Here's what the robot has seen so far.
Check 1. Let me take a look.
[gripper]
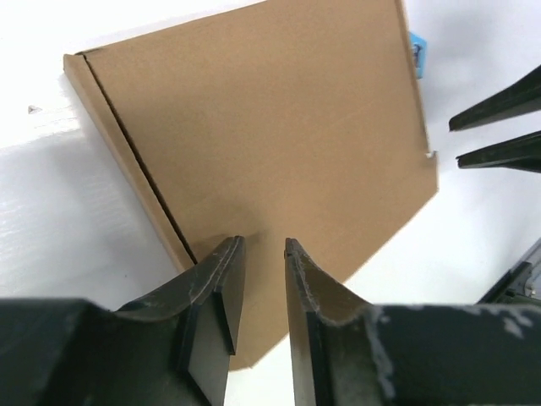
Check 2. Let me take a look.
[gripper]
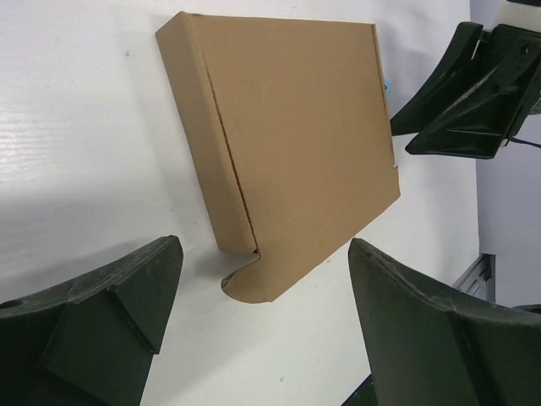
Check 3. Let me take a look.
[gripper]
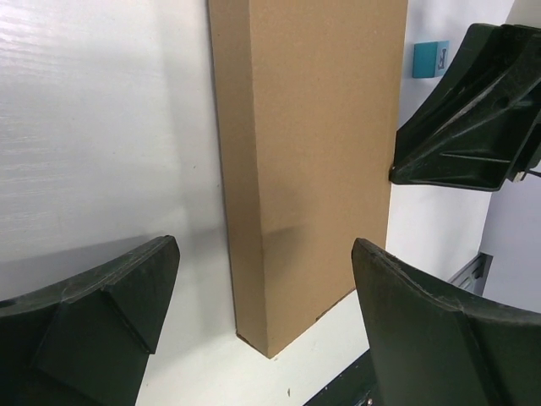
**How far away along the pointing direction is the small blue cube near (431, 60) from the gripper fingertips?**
Looks like 19.6 centimeters.

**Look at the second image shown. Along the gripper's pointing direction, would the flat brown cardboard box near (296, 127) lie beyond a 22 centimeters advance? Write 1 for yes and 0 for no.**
0

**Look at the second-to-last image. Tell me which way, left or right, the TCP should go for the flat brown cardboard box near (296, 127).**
Going by the photo, right.

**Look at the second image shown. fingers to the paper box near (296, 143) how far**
Looks like 9.0 centimeters.

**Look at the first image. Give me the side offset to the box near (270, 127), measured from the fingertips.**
Best guess: 0.2 centimeters to the right.

